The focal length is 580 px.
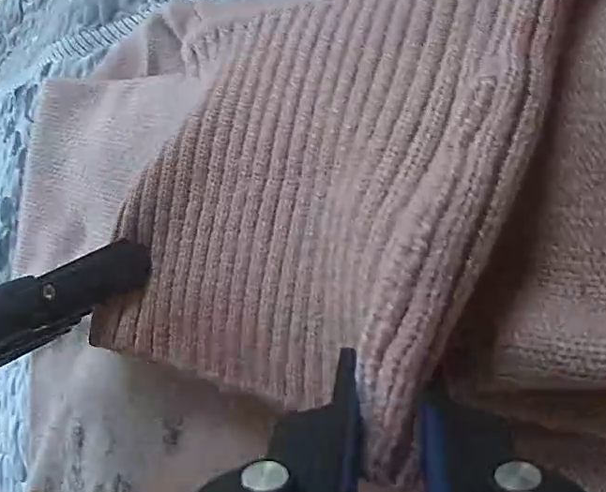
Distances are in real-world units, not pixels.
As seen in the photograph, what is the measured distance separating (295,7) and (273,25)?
1.1 cm

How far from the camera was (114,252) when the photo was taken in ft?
0.709

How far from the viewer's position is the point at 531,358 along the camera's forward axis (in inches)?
4.44

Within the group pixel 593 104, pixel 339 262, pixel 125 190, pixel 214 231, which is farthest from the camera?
pixel 125 190

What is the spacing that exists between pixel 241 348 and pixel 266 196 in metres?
0.049

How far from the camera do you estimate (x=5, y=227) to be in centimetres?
42.2

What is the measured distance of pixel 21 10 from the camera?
574mm

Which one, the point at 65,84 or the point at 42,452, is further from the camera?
the point at 65,84

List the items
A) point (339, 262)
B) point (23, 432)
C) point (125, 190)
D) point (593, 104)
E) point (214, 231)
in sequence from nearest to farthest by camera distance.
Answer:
point (593, 104) < point (339, 262) < point (214, 231) < point (125, 190) < point (23, 432)

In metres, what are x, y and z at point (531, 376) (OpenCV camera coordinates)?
(0.048, 0.028, 0.113)

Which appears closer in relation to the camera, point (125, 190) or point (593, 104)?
point (593, 104)

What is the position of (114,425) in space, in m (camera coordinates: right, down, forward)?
(-0.090, 0.083, 0.251)

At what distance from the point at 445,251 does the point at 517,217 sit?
21 mm

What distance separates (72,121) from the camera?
0.328 m

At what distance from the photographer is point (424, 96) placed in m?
0.145

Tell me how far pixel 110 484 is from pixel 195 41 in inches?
8.26

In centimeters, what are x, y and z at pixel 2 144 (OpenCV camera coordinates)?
(-29.7, -9.4, 50.2)

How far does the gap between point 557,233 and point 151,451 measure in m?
0.186

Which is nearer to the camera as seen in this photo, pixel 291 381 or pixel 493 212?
pixel 493 212

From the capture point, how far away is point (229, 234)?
0.192 m

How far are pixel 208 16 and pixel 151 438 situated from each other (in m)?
0.193

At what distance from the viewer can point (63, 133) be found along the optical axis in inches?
13.00

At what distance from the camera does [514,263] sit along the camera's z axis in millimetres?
126
